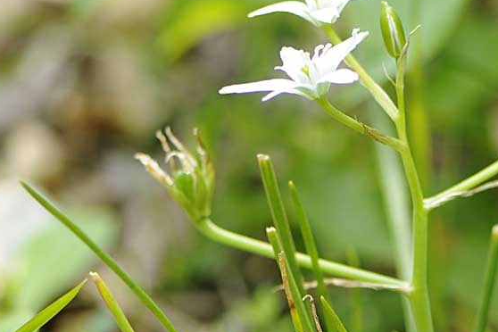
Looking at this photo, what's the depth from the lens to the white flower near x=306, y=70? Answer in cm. 32.3 cm
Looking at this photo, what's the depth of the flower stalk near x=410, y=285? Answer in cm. 35.2 cm
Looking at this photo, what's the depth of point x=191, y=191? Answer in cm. 34.4 cm
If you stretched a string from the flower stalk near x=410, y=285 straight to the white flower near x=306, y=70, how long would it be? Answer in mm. 59 mm
